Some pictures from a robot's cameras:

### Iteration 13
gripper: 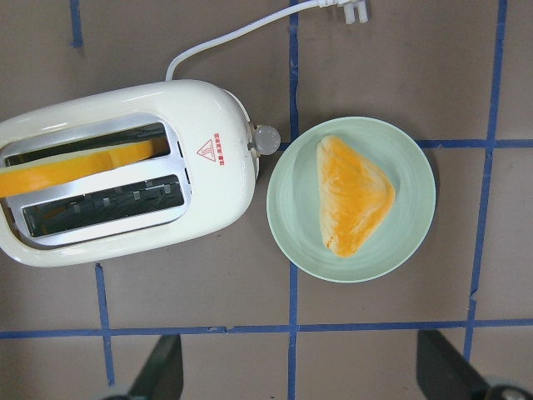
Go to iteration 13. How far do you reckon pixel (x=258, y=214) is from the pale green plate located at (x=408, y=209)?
about 182 millimetres


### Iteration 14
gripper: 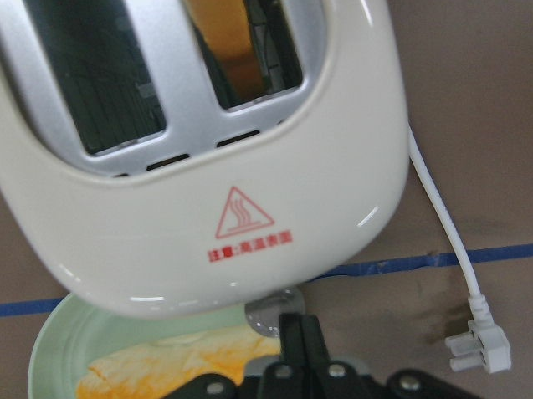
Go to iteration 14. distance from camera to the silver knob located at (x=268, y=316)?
about 145 millimetres

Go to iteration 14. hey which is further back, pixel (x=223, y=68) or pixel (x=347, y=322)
pixel (x=347, y=322)

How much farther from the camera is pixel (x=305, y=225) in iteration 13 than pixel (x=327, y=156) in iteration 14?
358 millimetres

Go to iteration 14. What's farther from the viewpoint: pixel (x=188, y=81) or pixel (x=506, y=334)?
pixel (x=506, y=334)

